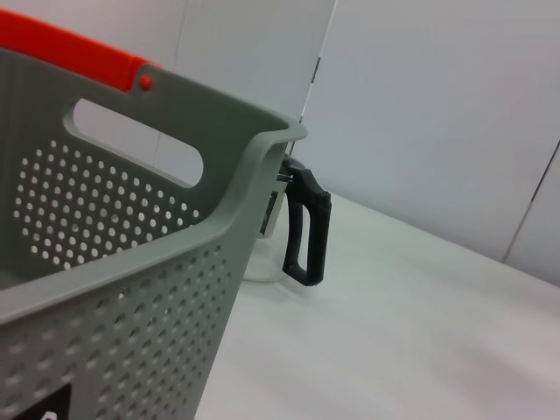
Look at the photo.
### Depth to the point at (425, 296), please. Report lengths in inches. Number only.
23.9

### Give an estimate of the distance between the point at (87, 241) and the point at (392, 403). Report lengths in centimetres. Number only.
25.1

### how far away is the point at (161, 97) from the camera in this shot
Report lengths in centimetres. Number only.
32.4

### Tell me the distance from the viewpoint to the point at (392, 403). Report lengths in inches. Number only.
15.8

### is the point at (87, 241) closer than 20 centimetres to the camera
No

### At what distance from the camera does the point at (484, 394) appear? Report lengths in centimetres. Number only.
45.1

